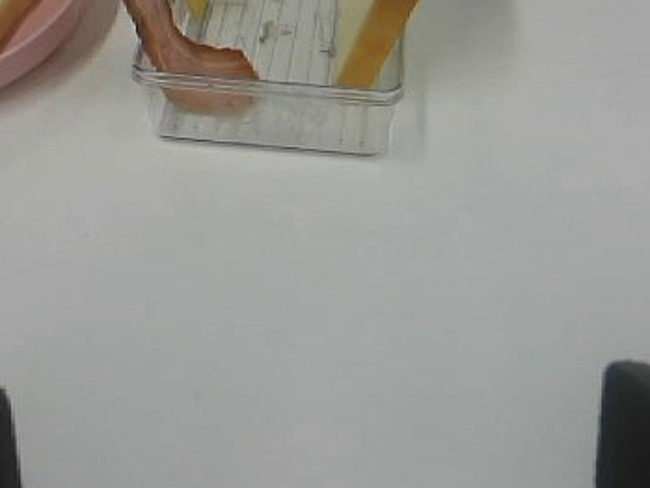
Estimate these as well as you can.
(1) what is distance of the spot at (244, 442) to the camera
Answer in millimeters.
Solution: 373 mm
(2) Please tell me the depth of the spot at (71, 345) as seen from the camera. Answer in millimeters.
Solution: 397 mm
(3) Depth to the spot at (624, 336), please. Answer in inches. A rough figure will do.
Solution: 16 in
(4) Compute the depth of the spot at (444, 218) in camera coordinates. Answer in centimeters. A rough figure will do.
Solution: 45 cm
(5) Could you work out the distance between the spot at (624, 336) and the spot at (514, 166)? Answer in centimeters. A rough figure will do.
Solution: 10 cm
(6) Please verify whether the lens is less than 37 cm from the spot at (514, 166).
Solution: nope
